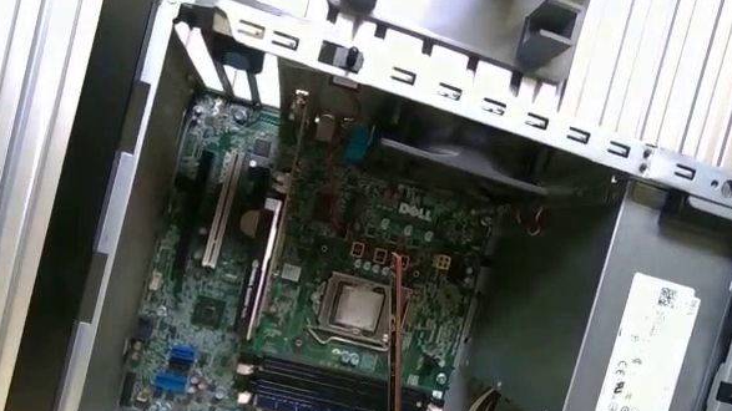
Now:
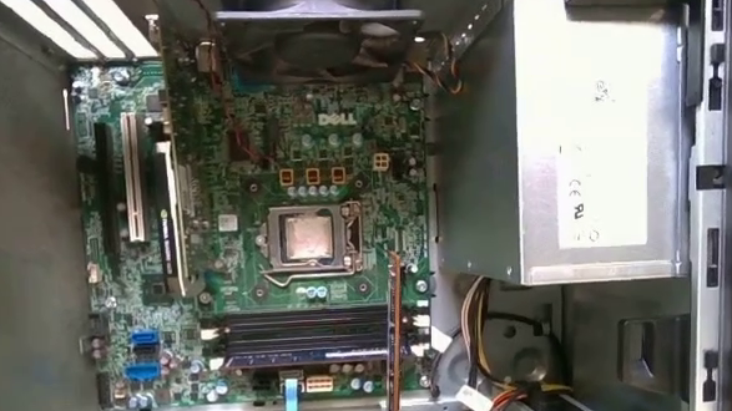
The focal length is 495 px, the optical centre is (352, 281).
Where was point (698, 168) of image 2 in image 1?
[722, 383]
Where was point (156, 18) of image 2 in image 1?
[305, 94]
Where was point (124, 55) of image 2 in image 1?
[250, 98]
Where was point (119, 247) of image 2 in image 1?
[187, 264]
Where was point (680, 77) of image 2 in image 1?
[727, 304]
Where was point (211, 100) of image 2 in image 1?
[312, 160]
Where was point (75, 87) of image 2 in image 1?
[195, 111]
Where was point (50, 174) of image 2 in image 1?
[153, 187]
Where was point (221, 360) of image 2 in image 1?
[248, 396]
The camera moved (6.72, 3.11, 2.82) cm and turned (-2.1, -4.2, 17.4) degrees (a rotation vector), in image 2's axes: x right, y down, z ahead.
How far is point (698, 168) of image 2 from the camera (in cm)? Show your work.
Same point in image 1: (722, 383)
Lens distortion: small
With the camera's turn undone = (722, 383) rotated by (2.1, 4.2, -17.4) degrees = (792, 243)
Parallax in x = 792 − 698 = 94 px
Pixels from centre = 792 − 352 = 440 px
Depth = (focal length × move right − pixels from centre × move ahead) ÷ parallax = (495 × 6.72 − 440 × 2.82) ÷ 94 = (3326.4 − 1240.8) ÷ 94 = 2085.6 ÷ 94 = 22.2 cm
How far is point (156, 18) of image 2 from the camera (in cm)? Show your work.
Same point in image 1: (305, 94)
Lens distortion: small
With the camera's turn undone = (305, 94) rotated by (2.1, 4.2, -17.4) degrees = (284, 92)
Parallax in x = 284 − 156 = 128 px
Pixels from centre = 284 − 352 = -68 px
Depth = (focal length × move right − pixels from centre × move ahead) ÷ parallax = (495 × 6.72 − (-68) × 2.82) ÷ 128 = (3326.4 − (-191.76)) ÷ 128 = 3518.16 ÷ 128 = 27.5 cm
